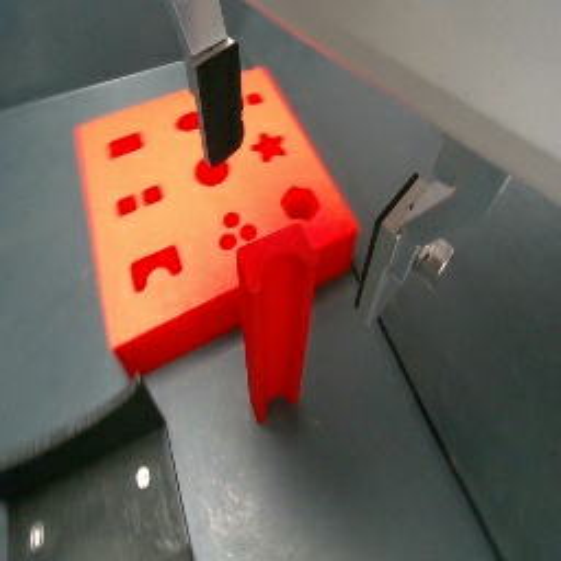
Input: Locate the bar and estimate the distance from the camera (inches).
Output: (277, 318), 9 inches
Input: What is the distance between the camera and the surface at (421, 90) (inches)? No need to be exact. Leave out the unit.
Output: 3
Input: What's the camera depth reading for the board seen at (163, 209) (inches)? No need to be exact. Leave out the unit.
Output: 13
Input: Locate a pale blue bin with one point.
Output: not in the image
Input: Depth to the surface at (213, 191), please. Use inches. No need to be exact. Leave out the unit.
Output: 13
